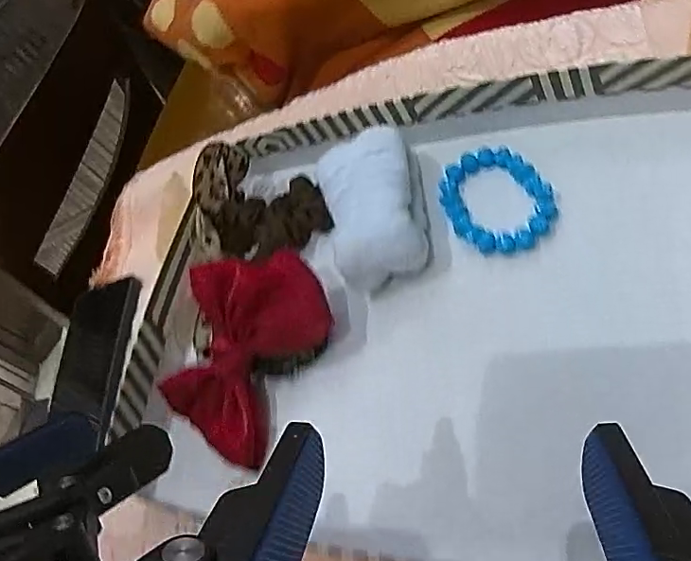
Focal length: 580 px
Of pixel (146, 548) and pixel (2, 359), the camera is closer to pixel (146, 548).
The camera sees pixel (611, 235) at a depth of 0.239 meters.
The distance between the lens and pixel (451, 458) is 0.229 meters.
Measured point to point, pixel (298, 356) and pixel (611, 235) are 0.158 meters apart.
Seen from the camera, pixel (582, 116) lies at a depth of 0.274 meters.
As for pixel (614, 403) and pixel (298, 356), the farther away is pixel (298, 356).
